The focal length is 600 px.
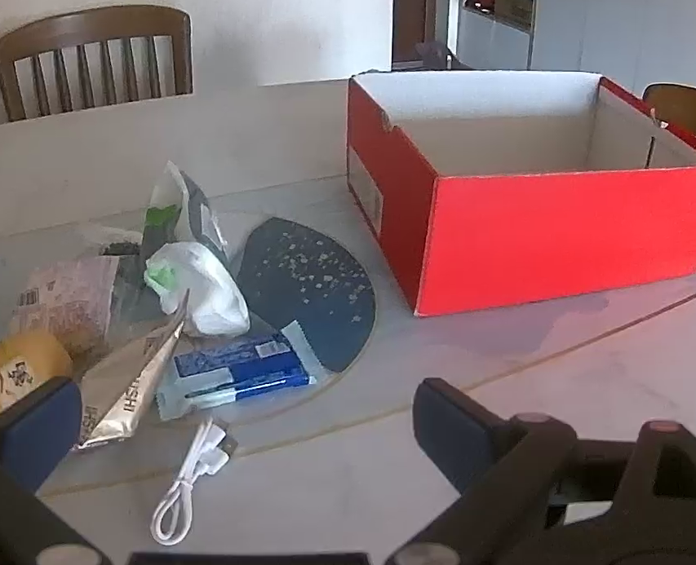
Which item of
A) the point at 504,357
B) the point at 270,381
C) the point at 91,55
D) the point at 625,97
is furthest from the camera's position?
the point at 91,55

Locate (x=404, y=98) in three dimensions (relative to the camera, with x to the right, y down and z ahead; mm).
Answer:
(55, -167, 539)

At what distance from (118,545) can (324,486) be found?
0.360 ft

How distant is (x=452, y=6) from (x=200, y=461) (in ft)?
10.81

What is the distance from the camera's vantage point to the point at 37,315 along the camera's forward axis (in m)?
0.35

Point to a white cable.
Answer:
(206,449)

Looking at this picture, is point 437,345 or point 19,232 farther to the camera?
point 19,232

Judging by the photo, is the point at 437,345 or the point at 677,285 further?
the point at 677,285

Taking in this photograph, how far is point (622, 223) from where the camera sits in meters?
0.41

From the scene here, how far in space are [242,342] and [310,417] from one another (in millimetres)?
66

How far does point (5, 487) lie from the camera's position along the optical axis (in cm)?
6.5

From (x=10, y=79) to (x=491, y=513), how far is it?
1.38 metres

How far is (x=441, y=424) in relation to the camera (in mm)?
119

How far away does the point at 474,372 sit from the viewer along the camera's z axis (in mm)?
384

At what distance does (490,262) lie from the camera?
407 millimetres

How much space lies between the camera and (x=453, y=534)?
65 mm

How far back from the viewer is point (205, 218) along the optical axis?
1.217 feet

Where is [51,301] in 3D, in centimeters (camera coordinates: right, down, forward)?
(-18.7, 1.4, 35.6)
